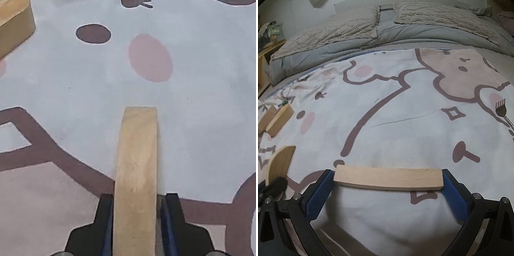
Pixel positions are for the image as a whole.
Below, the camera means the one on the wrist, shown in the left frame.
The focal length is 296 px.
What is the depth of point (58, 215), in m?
0.119
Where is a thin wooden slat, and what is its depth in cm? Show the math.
Location: (137, 208)
Edges: (113, 211), (155, 211)
Size in pixels = 155 − 113 = 42 px
Actual size ≈ 1.7 cm
Distance = focal length × actual size ÷ size in pixels = 296 × 1.7 ÷ 42 = 12.0 cm
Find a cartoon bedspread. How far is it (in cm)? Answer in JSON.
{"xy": [212, 50], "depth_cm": 19.9}
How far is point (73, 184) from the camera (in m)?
0.129
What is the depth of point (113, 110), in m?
0.158
